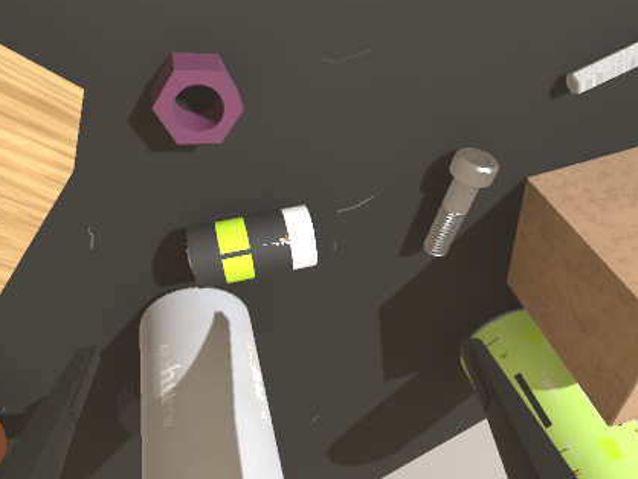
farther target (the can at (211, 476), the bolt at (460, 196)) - The bolt
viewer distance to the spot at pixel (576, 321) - 0.239 meters
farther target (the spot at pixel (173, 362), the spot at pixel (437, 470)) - The spot at pixel (437, 470)
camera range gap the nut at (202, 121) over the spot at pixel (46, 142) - 0.044 meters
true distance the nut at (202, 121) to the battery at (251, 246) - 0.051 meters
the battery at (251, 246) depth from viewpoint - 0.205 meters
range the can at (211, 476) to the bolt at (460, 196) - 0.149 meters
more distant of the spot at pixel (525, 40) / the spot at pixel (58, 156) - The spot at pixel (525, 40)
